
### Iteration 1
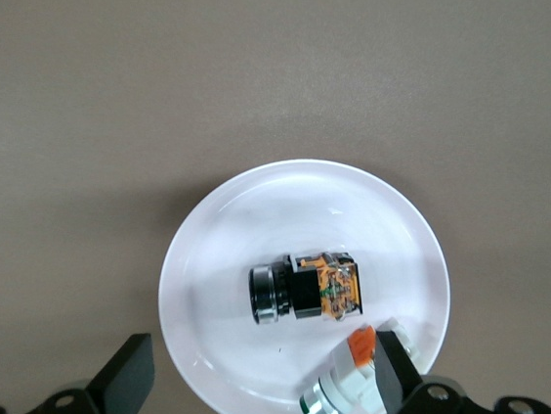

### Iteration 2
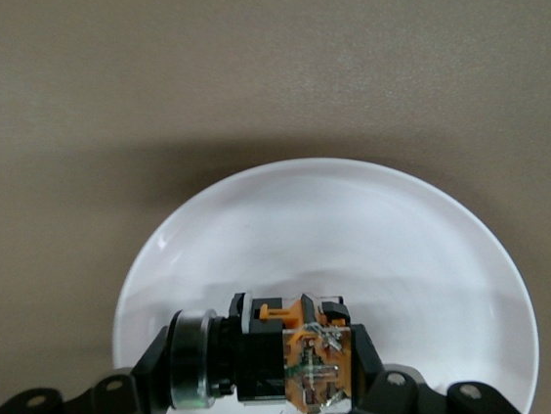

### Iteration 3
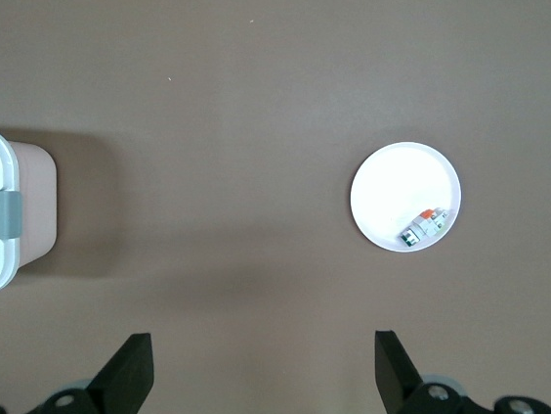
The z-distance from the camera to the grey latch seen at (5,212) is 20.2 inches.
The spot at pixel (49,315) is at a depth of 27.6 inches.
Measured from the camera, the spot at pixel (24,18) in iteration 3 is 25.2 inches away.
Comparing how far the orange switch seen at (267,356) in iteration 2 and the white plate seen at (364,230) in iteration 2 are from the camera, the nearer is the orange switch.
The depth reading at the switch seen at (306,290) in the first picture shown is 9.1 inches.
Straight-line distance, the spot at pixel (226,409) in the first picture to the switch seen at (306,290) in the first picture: 4.1 inches.
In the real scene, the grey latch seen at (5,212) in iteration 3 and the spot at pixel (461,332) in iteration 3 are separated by 29.3 inches, point to point.
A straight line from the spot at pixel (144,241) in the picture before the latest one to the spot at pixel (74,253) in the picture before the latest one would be 1.4 inches long.
